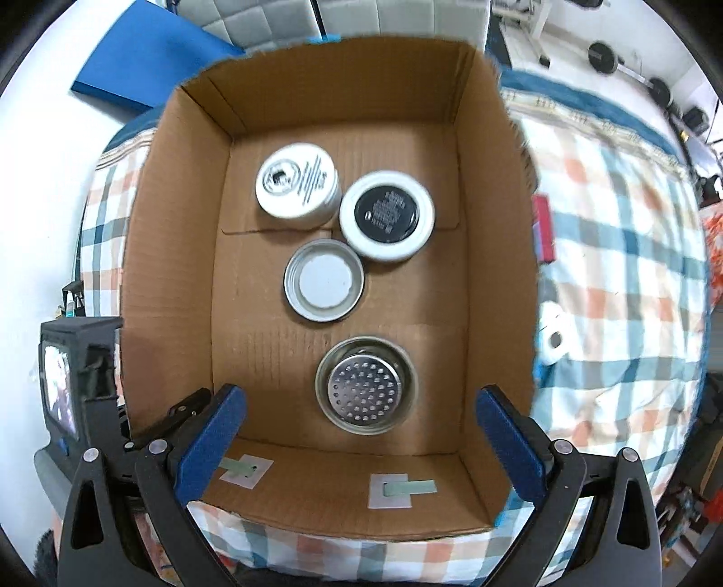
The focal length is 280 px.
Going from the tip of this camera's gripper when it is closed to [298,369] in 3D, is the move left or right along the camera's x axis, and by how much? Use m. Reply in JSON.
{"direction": "left", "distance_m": 0.053}

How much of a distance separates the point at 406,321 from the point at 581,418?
8.58 inches

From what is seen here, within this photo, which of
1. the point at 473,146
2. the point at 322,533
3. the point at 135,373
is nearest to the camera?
the point at 322,533

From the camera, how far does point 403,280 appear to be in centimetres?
22.7

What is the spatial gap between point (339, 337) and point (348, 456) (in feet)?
0.355

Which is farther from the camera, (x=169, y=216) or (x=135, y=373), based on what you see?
(x=169, y=216)

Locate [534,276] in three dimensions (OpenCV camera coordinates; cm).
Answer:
(8.4, -1.5, 11.3)

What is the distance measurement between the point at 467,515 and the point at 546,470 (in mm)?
124

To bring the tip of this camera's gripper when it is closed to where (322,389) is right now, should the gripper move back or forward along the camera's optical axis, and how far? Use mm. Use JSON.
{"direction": "forward", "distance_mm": 53}

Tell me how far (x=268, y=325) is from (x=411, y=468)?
0.176 metres

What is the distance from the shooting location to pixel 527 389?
4.55 inches

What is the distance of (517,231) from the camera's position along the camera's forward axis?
12.8 centimetres

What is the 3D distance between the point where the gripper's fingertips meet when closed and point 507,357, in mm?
86

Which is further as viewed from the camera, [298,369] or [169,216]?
[298,369]

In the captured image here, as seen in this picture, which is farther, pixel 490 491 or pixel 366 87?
pixel 366 87

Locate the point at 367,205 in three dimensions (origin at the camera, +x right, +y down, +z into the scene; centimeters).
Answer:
(0.7, -7.8, 20.3)

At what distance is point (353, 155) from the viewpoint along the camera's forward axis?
23.3 centimetres

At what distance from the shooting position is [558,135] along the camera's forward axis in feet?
0.676

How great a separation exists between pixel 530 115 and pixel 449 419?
1.081 feet

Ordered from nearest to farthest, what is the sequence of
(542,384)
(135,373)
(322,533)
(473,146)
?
1. (322,533)
2. (135,373)
3. (473,146)
4. (542,384)

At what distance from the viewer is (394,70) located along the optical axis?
0.164 metres

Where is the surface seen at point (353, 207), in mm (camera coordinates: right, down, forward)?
(-3, -76, 204)

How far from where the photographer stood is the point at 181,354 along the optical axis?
0.202 meters

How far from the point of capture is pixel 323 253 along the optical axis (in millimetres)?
218

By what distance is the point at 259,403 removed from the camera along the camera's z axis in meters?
0.239

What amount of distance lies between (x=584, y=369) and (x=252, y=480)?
312mm

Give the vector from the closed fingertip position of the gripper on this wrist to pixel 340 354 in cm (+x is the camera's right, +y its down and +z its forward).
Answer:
(-1.2, -0.5, 5.4)
